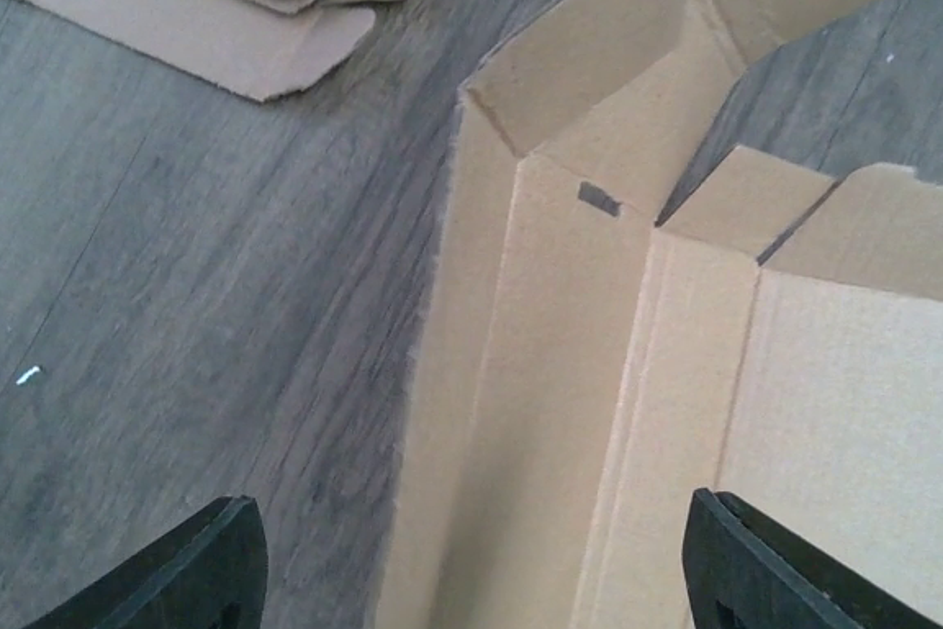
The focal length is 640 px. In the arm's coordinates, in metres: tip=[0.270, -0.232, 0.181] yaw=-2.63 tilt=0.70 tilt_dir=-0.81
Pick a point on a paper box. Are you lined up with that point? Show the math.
Paper box: pixel (776, 346)
Going straight down, the gripper lands at: (562, 482)
Gap right in the image ~ 0.080 m
Gap up in the image ~ 0.048 m
Image right, in the arm's axes = (cos(yaw), sin(yaw)) = (cos(-2.63), sin(-2.63)) = (-0.872, -0.490)
Image up, in the arm's axes = (-sin(yaw), cos(yaw)) = (0.490, -0.872)
Move = gap right * image right + gap up * image up = 0.080 * (-0.872, -0.490) + 0.048 * (0.490, -0.872) = (-0.046, -0.081) m
New position = tip + move = (0.270, -0.232) + (-0.046, -0.081) = (0.224, -0.313) m
Distance to move = sqrt((-0.046)**2 + (-0.081)**2) = 0.093 m
Lined up (within 0.02 m)? 0.093 >= 0.02, so no
